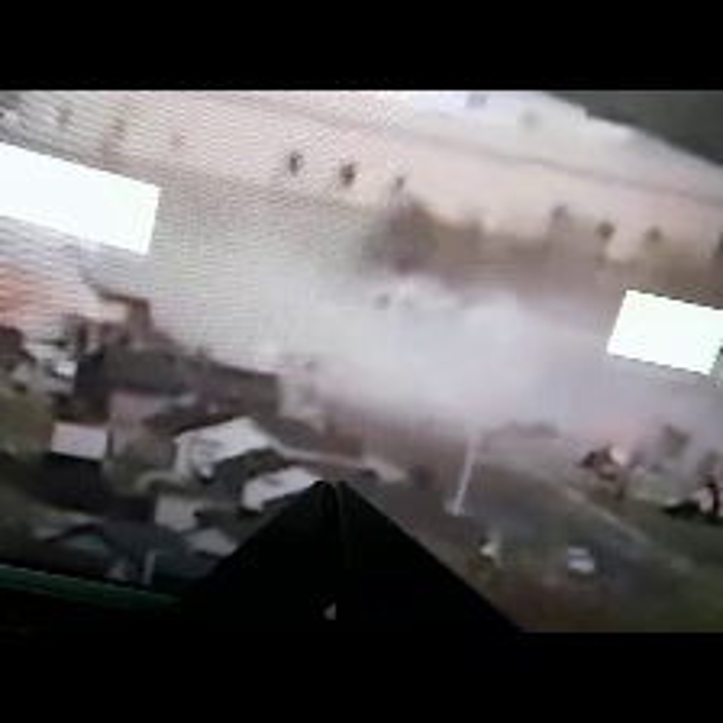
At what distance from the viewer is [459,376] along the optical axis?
0.333 meters

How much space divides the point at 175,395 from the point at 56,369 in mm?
54

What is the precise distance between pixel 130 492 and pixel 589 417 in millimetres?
217

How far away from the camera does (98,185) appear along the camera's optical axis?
304mm

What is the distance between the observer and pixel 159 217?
310 millimetres

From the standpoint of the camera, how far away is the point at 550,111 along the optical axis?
0.296m

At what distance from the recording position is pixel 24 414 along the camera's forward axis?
0.338 metres

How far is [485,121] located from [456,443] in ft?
0.462

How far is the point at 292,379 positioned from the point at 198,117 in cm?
11.6

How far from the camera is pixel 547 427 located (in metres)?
0.342

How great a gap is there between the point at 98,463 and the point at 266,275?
119 millimetres

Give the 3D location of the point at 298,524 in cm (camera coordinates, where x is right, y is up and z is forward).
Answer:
(-0.3, -2.3, 13.9)

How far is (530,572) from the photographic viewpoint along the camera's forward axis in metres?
0.370

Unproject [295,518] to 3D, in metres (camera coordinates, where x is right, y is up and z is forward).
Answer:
(-0.004, -0.022, 0.142)

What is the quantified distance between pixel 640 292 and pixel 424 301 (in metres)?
0.094

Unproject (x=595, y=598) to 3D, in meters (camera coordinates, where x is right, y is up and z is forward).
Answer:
(0.143, -0.100, 0.375)

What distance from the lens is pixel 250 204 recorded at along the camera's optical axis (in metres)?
0.308

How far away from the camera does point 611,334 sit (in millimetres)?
328
